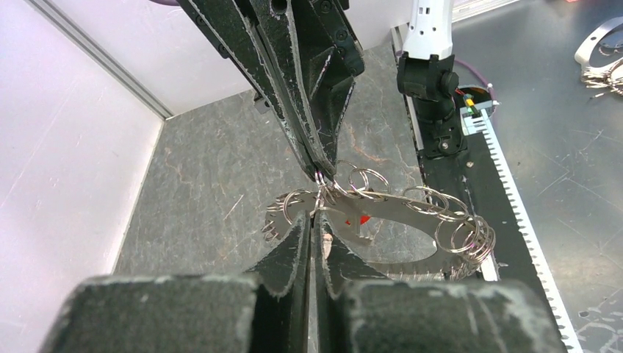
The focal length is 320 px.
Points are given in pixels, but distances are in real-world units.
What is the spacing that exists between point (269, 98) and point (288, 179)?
522mm

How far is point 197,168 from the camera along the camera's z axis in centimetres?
80.0

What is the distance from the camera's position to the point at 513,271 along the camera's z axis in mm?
425

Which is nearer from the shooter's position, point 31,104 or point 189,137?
point 31,104

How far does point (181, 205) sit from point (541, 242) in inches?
27.78

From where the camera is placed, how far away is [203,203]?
725 millimetres

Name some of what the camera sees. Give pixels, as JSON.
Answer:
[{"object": "red tag", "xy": [362, 218]}, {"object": "keyring", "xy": [422, 209]}]

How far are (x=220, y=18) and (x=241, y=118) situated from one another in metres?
0.703

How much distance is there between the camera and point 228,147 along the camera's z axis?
794mm

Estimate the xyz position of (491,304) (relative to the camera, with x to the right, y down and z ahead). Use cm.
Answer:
(1.8, 1.3, 3.2)

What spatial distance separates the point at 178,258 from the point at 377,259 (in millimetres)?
421

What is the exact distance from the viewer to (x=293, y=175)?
665 mm

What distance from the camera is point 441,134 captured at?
0.561 metres

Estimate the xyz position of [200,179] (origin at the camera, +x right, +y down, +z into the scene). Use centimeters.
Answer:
(-28.1, 0.4, 77.1)

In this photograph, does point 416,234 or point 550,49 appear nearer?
point 416,234

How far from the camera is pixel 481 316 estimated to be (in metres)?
0.031

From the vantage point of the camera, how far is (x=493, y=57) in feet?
2.051

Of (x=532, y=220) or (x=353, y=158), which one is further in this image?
(x=353, y=158)
